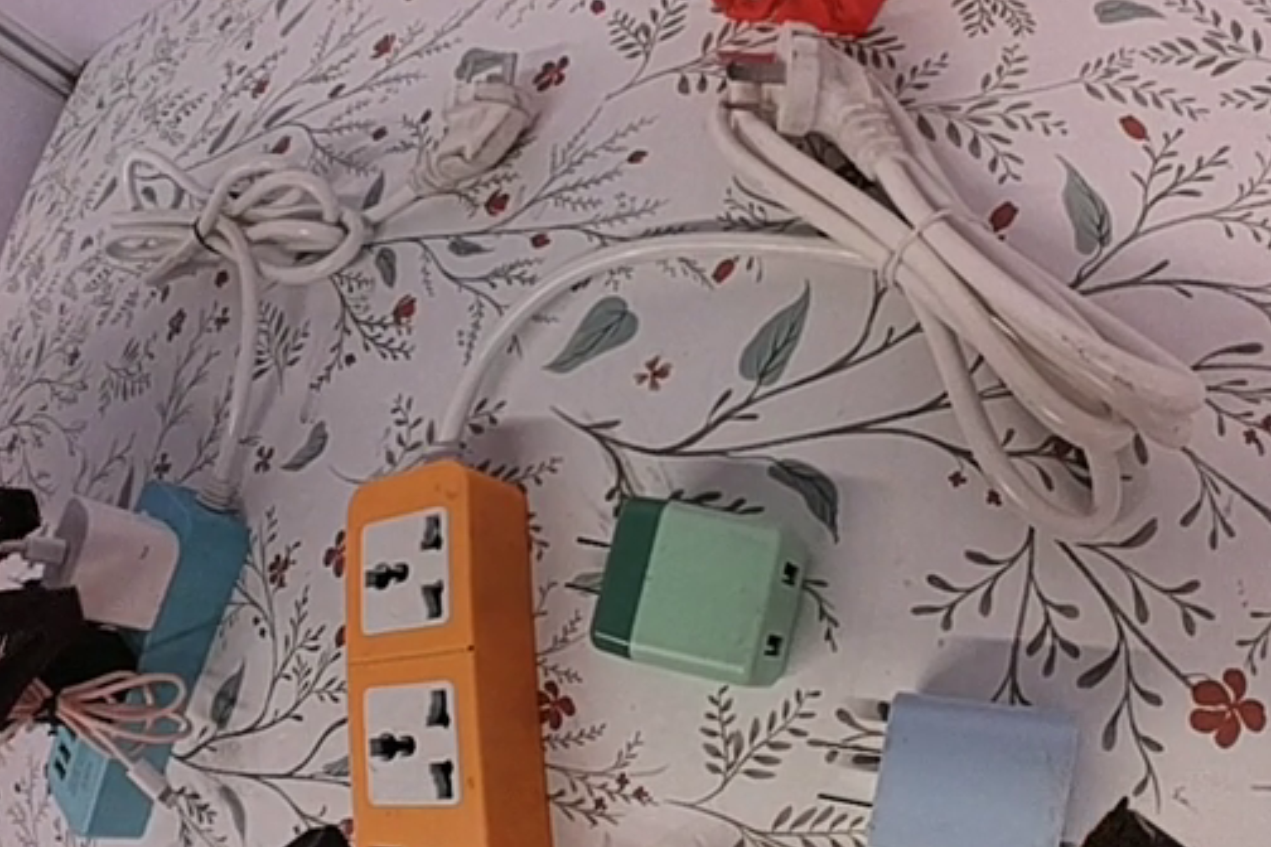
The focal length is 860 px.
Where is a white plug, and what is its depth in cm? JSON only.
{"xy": [119, 558], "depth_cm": 25.6}
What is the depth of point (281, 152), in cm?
38.5
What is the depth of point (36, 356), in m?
0.459
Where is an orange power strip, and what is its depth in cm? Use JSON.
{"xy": [450, 797], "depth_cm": 20.7}
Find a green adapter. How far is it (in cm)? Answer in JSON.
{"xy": [702, 583], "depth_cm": 20.2}
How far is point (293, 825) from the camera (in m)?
0.261
